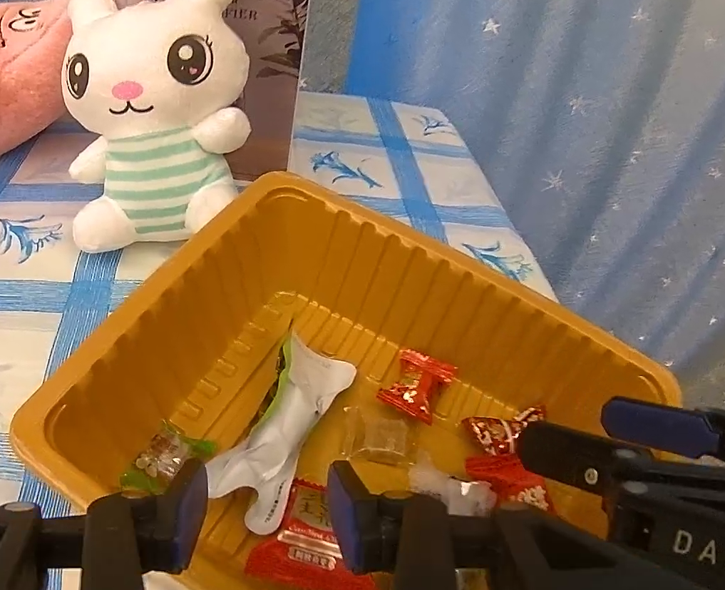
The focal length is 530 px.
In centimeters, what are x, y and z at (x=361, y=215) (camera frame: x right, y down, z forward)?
(0.0, -4.4, 29.5)

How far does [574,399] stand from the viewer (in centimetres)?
29.2

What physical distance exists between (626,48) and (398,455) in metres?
0.514

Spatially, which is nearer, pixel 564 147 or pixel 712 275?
pixel 564 147

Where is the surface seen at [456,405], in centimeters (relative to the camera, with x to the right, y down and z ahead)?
(5.6, 6.3, 30.3)

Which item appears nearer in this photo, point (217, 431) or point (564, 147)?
point (217, 431)

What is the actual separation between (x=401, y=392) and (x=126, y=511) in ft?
0.676

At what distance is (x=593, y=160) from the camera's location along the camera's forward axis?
59.8 centimetres

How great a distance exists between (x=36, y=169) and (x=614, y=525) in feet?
1.487

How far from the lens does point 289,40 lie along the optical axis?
0.333 m

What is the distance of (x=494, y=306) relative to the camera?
0.940 feet

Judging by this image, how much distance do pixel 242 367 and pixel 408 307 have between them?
0.329 ft

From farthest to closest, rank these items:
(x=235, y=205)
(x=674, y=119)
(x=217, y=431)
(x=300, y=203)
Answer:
1. (x=674, y=119)
2. (x=300, y=203)
3. (x=235, y=205)
4. (x=217, y=431)

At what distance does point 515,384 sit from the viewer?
0.302 metres

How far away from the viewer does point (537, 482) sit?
0.242m

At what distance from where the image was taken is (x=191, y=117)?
0.946 feet

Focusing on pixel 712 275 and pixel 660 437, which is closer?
pixel 660 437

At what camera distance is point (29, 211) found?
13.31 inches

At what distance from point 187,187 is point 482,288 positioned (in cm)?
18.0

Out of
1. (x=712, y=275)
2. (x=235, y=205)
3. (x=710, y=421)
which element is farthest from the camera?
(x=712, y=275)

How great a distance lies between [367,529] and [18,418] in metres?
0.152

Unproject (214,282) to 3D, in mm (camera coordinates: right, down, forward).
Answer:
(-75, -7, 267)

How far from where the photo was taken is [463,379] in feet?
1.027
